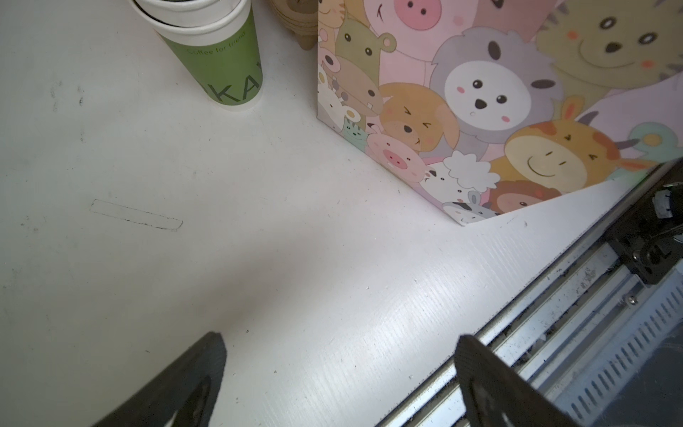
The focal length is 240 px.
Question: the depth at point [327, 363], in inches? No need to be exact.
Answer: 9 in

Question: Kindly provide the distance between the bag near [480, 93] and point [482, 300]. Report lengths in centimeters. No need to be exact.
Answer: 21 cm

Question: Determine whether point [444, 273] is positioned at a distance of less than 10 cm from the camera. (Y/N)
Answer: N

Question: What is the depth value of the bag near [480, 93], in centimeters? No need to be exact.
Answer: 14 cm

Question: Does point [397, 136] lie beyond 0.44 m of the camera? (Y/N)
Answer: N

